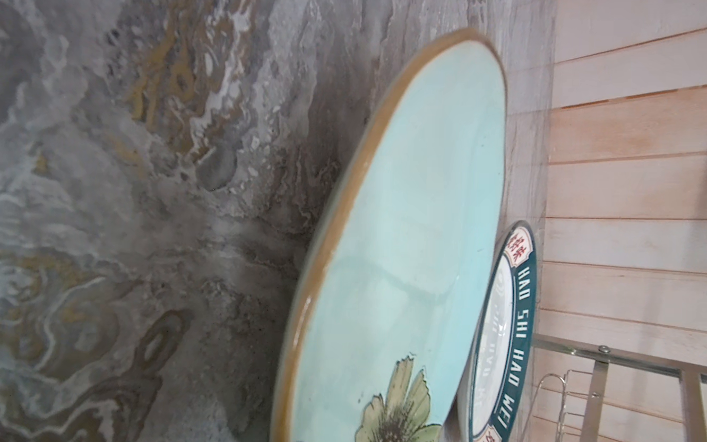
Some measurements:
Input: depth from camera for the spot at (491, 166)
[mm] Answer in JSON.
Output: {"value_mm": 193}
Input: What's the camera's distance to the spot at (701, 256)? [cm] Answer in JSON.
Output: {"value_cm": 51}
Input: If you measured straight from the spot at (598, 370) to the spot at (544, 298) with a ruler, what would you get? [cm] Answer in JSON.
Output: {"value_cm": 18}
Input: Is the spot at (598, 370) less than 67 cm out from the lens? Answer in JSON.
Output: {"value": true}
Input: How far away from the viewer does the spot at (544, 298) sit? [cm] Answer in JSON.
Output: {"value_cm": 60}
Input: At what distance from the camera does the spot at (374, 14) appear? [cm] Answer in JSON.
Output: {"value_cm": 16}
